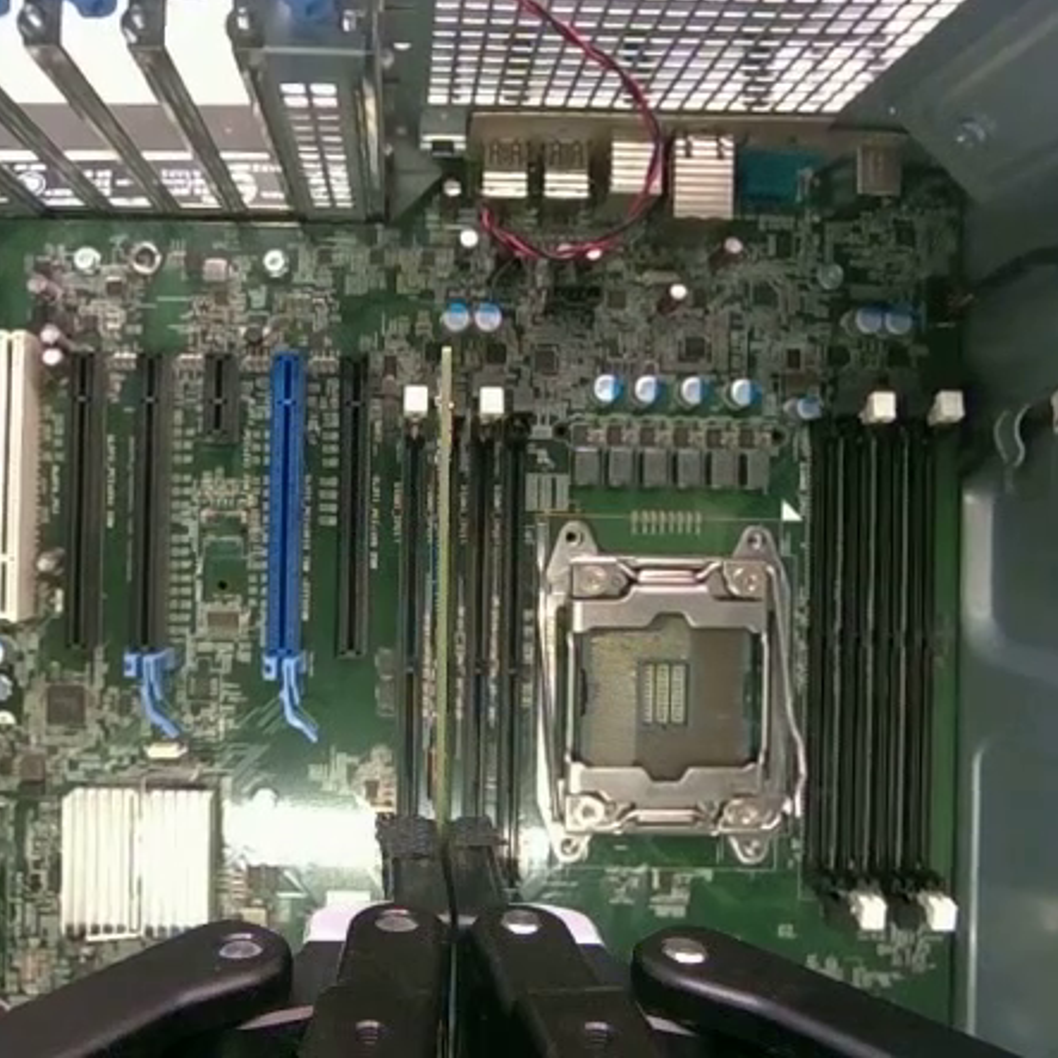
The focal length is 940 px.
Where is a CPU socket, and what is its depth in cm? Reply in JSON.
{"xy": [667, 712], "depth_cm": 28.6}
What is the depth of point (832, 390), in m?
0.289
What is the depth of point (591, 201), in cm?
28.4
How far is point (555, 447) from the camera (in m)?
0.290
